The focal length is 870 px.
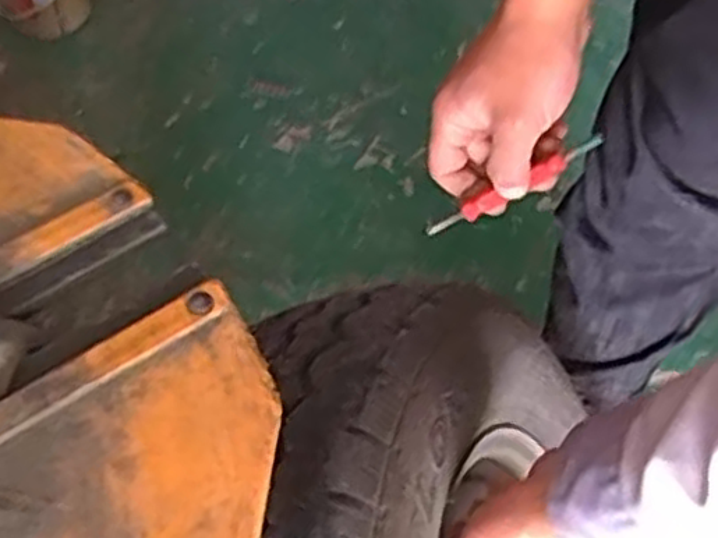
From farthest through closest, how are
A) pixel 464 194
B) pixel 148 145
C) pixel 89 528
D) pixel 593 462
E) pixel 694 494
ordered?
pixel 148 145 → pixel 464 194 → pixel 593 462 → pixel 694 494 → pixel 89 528

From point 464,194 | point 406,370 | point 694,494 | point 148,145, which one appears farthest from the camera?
point 148,145

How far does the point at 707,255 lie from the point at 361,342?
36.4 cm

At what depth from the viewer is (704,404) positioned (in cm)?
40.1

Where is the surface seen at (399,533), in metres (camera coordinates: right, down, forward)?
(0.019, 0.136, 0.457)

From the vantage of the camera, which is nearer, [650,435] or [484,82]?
[650,435]

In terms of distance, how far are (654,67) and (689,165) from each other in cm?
7.9

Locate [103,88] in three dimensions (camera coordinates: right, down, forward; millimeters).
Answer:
(-409, -291, 1348)

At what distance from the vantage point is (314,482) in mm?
457

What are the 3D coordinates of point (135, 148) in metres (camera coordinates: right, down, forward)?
(-0.344, -0.187, 1.304)

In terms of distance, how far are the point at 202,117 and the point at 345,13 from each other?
32.4 cm

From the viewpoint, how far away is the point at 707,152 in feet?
2.219

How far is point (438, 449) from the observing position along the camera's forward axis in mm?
514

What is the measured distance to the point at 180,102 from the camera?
1.364 m

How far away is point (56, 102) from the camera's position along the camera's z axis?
1.327 metres

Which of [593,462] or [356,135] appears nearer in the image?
[593,462]

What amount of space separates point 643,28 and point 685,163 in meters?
0.107

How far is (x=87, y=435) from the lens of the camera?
34.6cm

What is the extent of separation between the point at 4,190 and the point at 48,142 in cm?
3.7

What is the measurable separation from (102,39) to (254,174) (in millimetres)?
378

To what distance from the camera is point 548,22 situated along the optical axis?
1.704 feet

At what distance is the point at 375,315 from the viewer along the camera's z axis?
0.571 metres
